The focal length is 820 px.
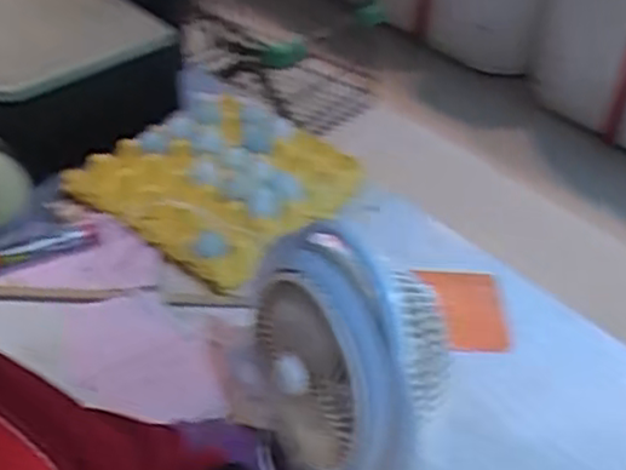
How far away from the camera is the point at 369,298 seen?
690 millimetres

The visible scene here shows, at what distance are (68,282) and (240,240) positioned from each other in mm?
211

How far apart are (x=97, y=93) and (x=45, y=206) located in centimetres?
15.8

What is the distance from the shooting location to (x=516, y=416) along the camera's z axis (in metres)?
0.861

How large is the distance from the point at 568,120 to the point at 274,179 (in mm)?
1881

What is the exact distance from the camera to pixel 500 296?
0.997 meters

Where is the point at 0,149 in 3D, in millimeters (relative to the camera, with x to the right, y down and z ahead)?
(-381, -104, 1017)

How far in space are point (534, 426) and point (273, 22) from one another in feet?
6.189

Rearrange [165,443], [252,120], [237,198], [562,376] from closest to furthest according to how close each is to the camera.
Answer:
[165,443] → [562,376] → [237,198] → [252,120]

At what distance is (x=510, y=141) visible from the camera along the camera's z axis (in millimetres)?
2484

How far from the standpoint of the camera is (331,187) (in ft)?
3.562

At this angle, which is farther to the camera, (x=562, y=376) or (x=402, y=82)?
(x=402, y=82)

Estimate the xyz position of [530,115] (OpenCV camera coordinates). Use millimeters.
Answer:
(727, -398, 2693)

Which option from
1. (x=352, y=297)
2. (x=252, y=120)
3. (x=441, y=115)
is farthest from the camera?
(x=441, y=115)

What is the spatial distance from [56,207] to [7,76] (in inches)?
6.94

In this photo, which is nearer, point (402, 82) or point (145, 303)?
point (145, 303)

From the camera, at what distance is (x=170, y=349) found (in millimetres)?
928

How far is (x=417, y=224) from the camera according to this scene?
1147 mm

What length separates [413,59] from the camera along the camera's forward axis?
2.808 metres

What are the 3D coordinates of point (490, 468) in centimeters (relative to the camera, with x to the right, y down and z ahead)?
(17.9, 23.5, 81.5)

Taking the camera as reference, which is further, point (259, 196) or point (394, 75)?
point (394, 75)

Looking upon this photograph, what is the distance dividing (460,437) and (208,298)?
33.0 centimetres

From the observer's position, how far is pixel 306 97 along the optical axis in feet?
6.323
